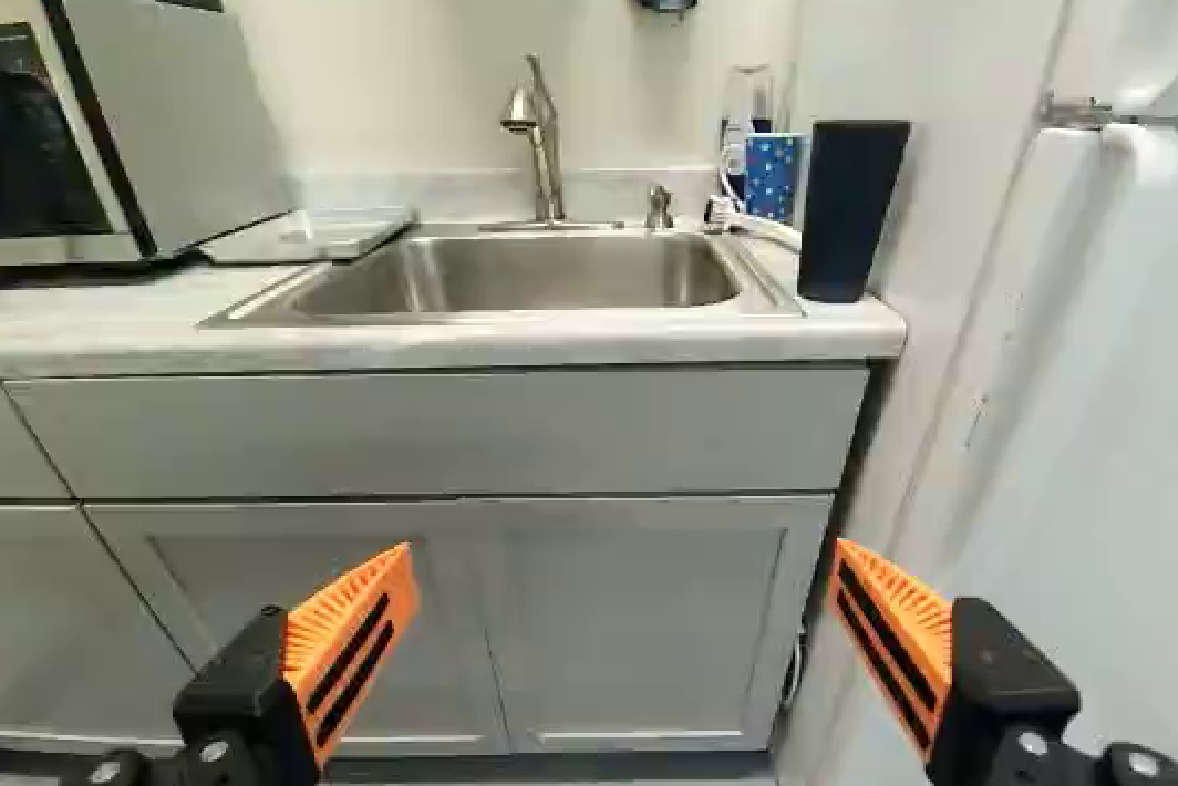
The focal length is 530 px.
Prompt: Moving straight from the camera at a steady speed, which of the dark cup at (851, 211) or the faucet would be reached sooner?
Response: The dark cup

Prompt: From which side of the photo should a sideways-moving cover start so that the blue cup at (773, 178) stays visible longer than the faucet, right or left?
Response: Left

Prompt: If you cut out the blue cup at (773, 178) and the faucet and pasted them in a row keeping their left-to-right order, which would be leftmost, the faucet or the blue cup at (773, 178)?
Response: The faucet

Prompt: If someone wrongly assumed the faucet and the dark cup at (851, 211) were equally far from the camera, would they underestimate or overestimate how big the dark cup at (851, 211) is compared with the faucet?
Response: Overestimate

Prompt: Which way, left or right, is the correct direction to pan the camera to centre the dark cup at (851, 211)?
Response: Right

